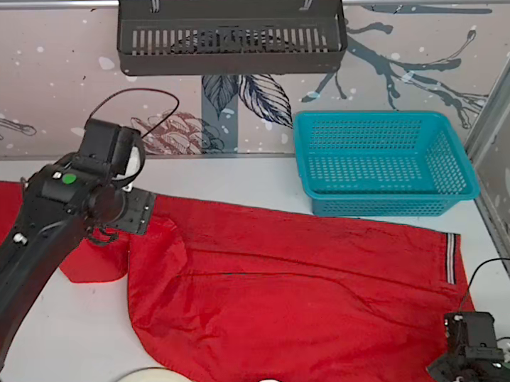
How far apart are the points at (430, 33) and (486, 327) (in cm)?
62.7
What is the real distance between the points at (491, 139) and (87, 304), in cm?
98.4
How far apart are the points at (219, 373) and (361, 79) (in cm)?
69.9
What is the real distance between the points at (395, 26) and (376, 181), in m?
0.344
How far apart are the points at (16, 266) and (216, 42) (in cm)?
74.7
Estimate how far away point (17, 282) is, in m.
0.496
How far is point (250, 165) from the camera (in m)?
1.280
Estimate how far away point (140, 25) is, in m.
0.976
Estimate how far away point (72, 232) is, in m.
0.558
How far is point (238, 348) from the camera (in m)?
0.921
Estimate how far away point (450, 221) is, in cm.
111.4
